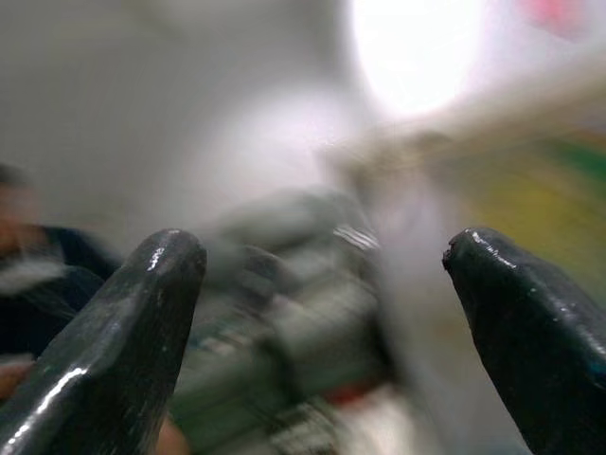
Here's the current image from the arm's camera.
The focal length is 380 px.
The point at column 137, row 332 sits 6.4cm from the camera.
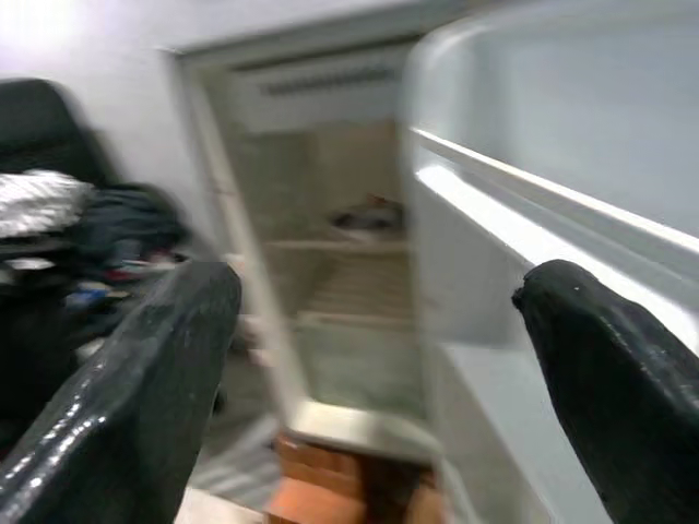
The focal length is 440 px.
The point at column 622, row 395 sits 6.9cm from the camera.
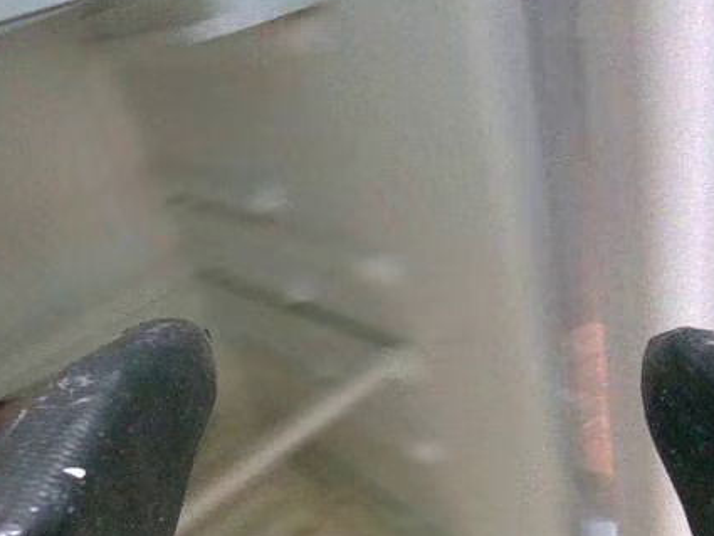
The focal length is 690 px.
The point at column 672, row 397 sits 8.9cm from the camera.
